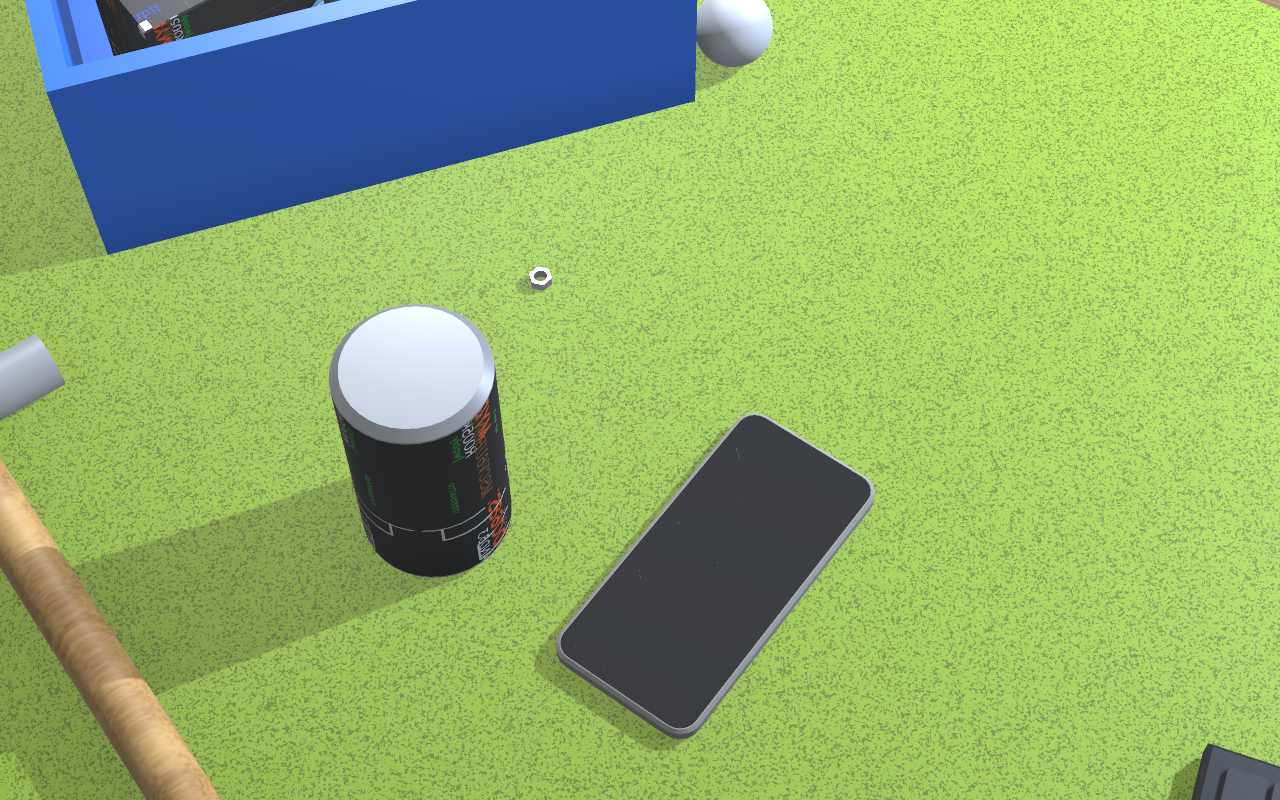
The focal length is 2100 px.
<question>At what distance from the camera does the phone at (715, 575) appear in centimeters? Answer in a sentence.</question>
<answer>Its depth is about 91.1 centimetres.</answer>
<question>At what distance from the camera does the nut at (540, 273) appear in centimeters? Answer in a sentence.</question>
<answer>Its depth is about 100.4 centimetres.</answer>
<question>At what distance from the camera does the can at (423, 438) appear in centimeters? Answer in a sentence.</question>
<answer>Its depth is about 81.9 centimetres.</answer>
<question>At what distance from the camera does the spot at (126, 297) appear in centimeters? Answer in a sentence.</question>
<answer>Its depth is about 100.1 centimetres.</answer>
<question>At what distance from the camera does the spot at (515, 347) appear in centimeters? Answer in a sentence.</question>
<answer>Its depth is about 98.4 centimetres.</answer>
